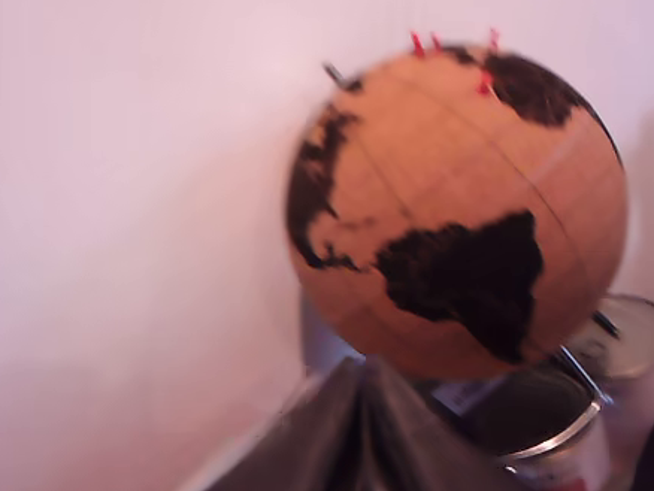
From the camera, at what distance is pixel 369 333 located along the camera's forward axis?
449mm

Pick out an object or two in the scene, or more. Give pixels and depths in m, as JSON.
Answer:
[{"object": "cork globe", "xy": [457, 208], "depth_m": 0.393}, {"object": "metal can", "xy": [556, 441], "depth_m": 0.531}]

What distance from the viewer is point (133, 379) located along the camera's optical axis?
55.7 cm

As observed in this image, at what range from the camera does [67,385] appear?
0.53m

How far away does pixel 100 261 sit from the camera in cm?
51.6

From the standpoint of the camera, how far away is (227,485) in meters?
0.09

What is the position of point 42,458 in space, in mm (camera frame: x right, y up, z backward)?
(-220, -165, -536)

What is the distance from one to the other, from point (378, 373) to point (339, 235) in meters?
0.30

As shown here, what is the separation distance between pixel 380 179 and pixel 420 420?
12.24 inches

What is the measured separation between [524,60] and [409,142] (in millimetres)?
104

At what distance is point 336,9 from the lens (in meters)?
0.56

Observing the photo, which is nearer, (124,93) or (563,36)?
(124,93)

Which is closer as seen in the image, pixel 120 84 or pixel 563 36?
pixel 120 84

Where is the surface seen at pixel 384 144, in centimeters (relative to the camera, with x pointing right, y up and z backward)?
(3.5, 6.2, -40.8)

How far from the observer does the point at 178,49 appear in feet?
1.64

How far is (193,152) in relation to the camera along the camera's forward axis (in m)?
0.53

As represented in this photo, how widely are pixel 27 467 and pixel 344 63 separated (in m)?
0.41
